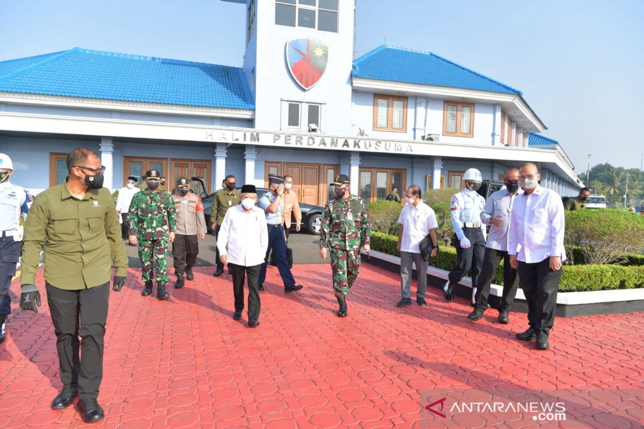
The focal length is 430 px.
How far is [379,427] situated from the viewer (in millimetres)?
3137

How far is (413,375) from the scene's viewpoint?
402 centimetres

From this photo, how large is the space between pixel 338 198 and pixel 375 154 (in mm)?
14434

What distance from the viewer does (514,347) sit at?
15.7ft

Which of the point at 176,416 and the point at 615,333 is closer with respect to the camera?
the point at 176,416

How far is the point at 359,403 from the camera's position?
348 centimetres

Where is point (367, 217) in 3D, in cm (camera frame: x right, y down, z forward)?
(66, 5, 610)

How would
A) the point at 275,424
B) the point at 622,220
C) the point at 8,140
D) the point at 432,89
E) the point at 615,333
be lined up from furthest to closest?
1. the point at 432,89
2. the point at 8,140
3. the point at 622,220
4. the point at 615,333
5. the point at 275,424

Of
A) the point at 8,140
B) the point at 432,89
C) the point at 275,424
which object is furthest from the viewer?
the point at 432,89

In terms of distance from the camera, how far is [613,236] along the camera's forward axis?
6.90 metres

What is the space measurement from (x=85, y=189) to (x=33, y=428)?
5.82ft

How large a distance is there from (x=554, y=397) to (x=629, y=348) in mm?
1893

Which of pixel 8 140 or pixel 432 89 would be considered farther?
pixel 432 89

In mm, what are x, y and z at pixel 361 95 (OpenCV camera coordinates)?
(1842, -5576, 19875)

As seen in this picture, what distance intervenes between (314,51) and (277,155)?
4844 mm

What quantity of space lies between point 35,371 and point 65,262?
1547 millimetres

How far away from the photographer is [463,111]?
21344 millimetres

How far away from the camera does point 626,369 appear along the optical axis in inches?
167

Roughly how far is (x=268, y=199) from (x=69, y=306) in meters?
4.11

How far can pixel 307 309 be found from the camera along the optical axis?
20.4ft

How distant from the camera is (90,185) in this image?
3.27 m

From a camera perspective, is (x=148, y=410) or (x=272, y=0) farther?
(x=272, y=0)

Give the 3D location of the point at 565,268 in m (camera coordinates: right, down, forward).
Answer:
(3.53, 0.78, 6.18)
